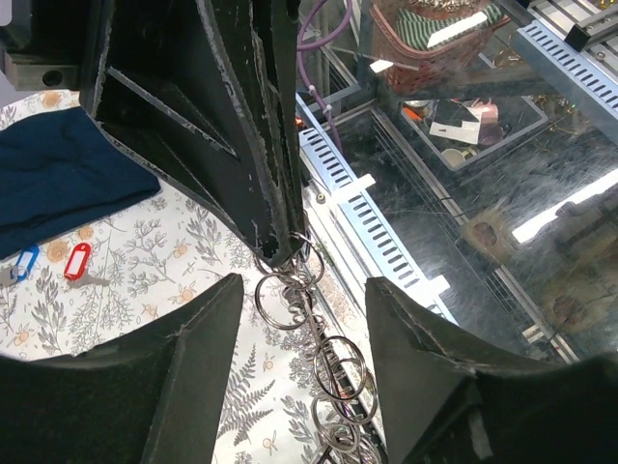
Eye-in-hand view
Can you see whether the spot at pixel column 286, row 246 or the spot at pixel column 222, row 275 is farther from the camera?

the spot at pixel column 222, row 275

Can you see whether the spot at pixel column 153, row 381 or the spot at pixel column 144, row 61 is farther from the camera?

the spot at pixel column 144, row 61

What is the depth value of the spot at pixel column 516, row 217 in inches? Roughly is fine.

roughly 17 inches

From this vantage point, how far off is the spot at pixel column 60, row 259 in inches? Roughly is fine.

roughly 18 inches

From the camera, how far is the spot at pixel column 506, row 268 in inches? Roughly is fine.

roughly 16 inches

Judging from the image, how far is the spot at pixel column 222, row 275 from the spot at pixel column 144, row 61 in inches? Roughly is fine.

roughly 13 inches

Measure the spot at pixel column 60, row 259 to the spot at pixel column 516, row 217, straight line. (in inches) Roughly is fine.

roughly 22 inches

